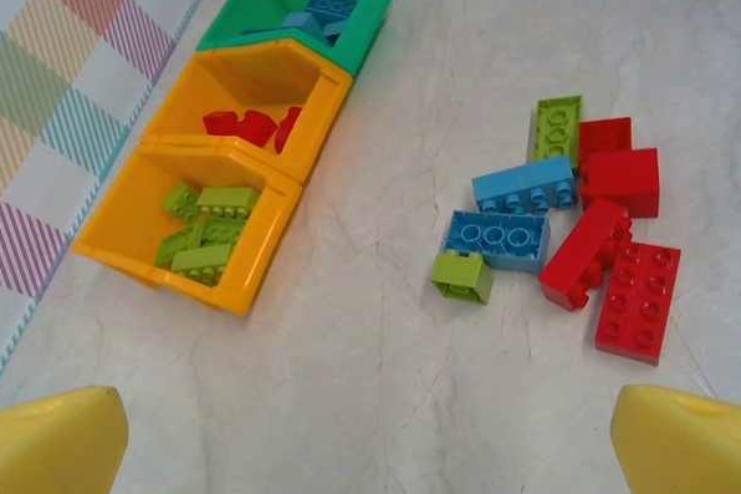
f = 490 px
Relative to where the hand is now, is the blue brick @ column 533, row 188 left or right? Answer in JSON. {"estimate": "right"}
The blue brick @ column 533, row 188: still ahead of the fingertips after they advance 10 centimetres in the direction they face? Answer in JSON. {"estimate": true}
